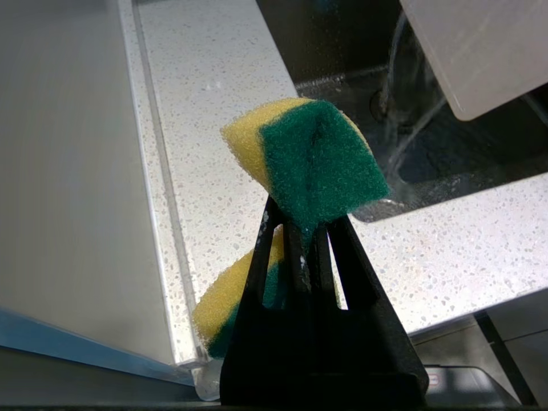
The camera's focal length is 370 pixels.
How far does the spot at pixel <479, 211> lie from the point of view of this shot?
I'd estimate 347 mm.
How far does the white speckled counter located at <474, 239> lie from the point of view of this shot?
I'd estimate 334 mm.
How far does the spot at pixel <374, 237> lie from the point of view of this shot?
I'd estimate 337 mm.
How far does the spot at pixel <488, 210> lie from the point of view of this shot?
I'd estimate 348 mm.
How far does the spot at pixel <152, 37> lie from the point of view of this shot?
I'd estimate 466 mm.
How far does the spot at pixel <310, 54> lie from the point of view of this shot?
I'd estimate 669 mm.
